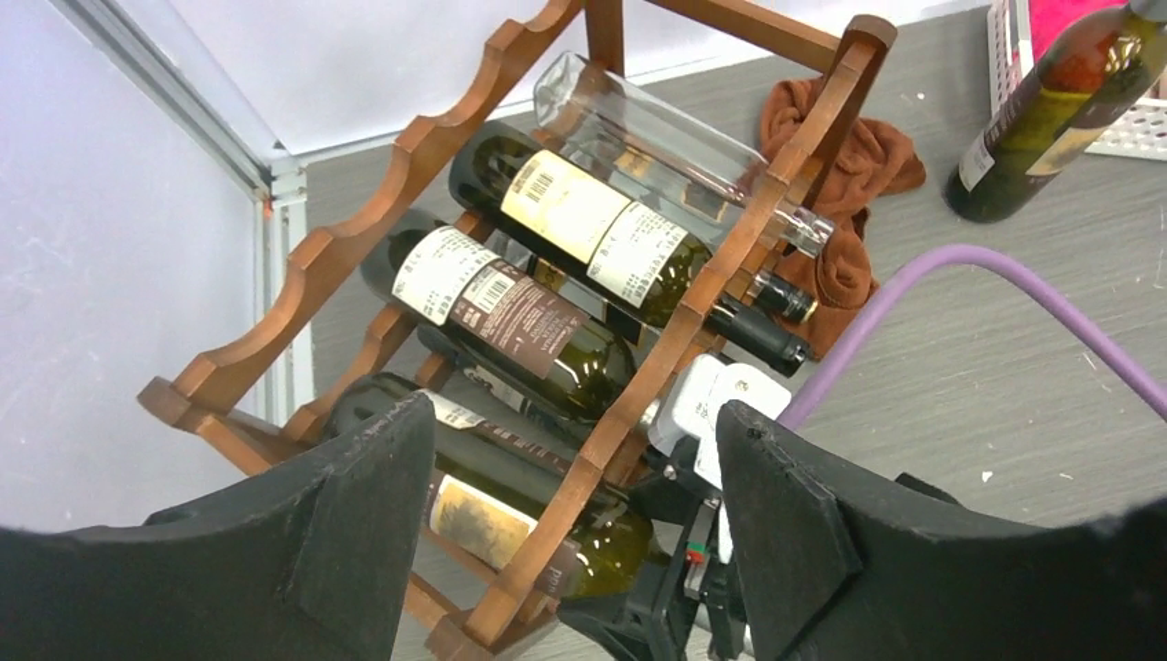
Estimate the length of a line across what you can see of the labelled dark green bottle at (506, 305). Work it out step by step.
Real size ≈ 6.4 cm
Edge pixels: (473, 355), (526, 276)
Size in pixels = √((526 − 473)² + (355 − 276)²) = 95 px
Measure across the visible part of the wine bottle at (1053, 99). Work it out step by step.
Real size ≈ 7.5 cm
Edge pixels: (1029, 73), (1094, 141)
Size in pixels = √((1094 − 1029)² + (141 − 73)²) = 94 px
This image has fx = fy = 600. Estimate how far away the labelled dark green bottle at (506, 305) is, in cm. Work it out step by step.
Depth = focal length × real size ÷ size in pixels = 600 × 6.4 ÷ 95 = 40.4 cm
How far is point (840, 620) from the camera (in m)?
0.07
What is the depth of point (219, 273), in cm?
62.7
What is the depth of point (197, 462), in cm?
53.2
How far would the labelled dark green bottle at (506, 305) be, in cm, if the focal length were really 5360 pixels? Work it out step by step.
Depth = focal length × real size ÷ size in pixels = 5360 × 6.4 ÷ 95 = 361.1 cm
